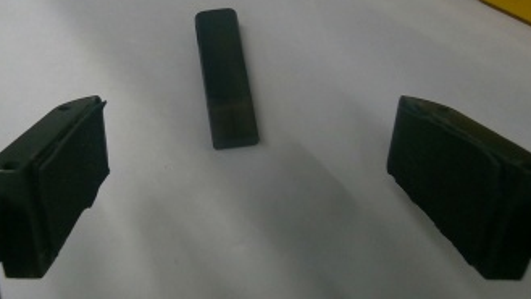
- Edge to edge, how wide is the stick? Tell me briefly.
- About 1.7 cm.
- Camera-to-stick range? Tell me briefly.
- Close to 12.8 cm.
